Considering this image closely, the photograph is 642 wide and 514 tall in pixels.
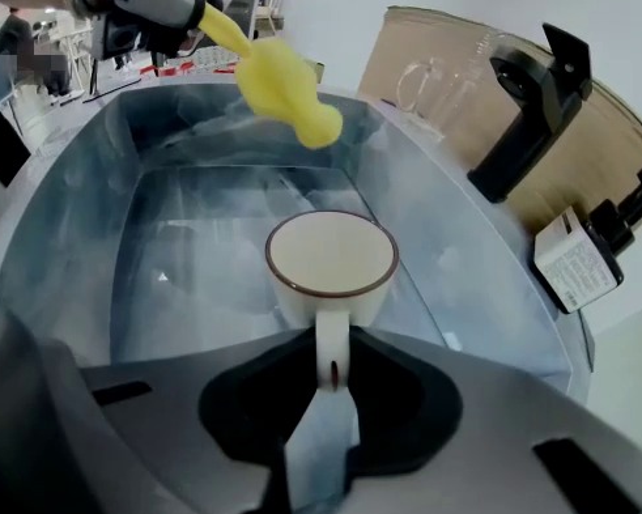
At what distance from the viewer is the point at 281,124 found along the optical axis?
0.804 feet

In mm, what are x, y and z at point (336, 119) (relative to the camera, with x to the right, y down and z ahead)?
(6, -59, 73)

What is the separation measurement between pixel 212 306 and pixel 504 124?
0.41 metres

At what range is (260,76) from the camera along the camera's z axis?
5.9 cm

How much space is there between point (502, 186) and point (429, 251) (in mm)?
113

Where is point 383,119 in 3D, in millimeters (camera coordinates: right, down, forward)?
(87, -194, 231)

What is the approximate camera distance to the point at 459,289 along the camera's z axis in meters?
0.19

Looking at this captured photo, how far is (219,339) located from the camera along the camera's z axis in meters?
0.16

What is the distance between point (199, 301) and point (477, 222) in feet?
0.90

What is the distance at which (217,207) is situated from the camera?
230 millimetres

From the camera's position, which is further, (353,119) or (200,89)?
(353,119)

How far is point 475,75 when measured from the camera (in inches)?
6.67

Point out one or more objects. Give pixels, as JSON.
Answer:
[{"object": "white cup", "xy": [331, 255]}, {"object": "black faucet", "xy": [534, 107]}]

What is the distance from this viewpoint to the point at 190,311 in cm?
16.5

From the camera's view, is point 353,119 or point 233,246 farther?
point 353,119

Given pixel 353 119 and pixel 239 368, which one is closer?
pixel 239 368

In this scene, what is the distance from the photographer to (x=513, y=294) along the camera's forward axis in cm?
13.3

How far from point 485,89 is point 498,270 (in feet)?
0.87
